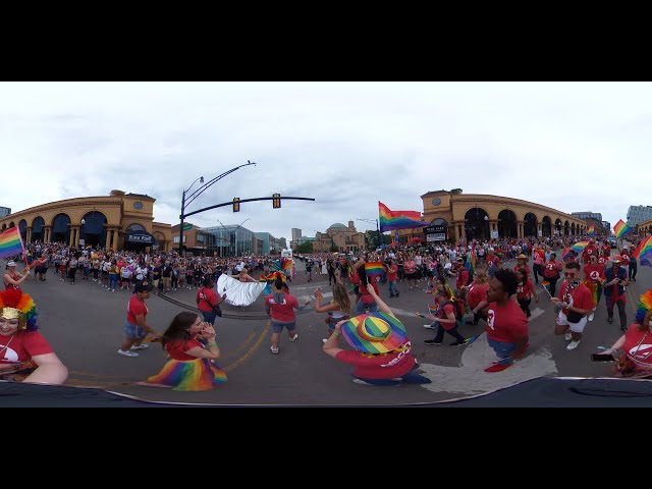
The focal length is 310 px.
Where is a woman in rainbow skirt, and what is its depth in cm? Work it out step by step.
Position in the image: (188, 356)
Opposite edges: (185, 389), (193, 313)
Size in the image = sqrt((193 - 185)^2 + (389 - 313)^2) = 76 px
True size: about 113.2 cm
Distance from the camera = focal length * true size / size in the image = 310 * 113.2 / 76 = 461.7 cm
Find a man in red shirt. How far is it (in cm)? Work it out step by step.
Position in the image: (505, 321)
Opposite edges: (502, 270), (507, 368)
Size in the image = sqrt((507 - 502)^2 + (368 - 270)^2) = 98 px
True size: about 154.1 cm
Distance from the camera = focal length * true size / size in the image = 310 * 154.1 / 98 = 487.5 cm
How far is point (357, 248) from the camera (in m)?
6.097
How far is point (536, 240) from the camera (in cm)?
695.8
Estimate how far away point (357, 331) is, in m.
4.907
